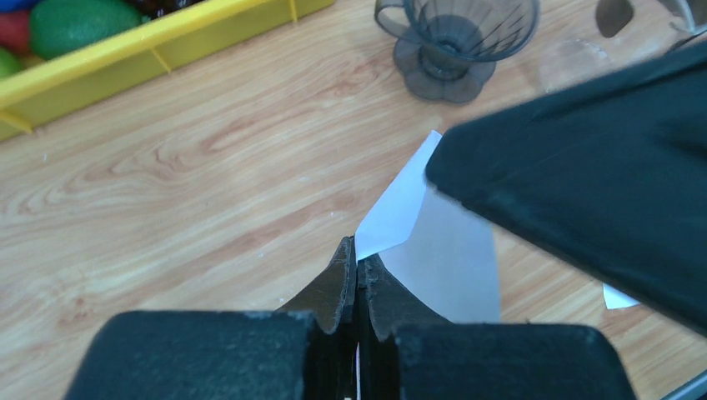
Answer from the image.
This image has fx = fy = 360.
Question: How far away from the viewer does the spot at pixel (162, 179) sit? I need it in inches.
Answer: 12.2 inches

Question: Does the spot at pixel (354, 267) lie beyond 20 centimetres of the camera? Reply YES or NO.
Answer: NO

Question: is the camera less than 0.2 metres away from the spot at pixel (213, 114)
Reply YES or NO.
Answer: NO

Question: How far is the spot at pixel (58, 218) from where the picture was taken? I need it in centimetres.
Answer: 29.7 centimetres

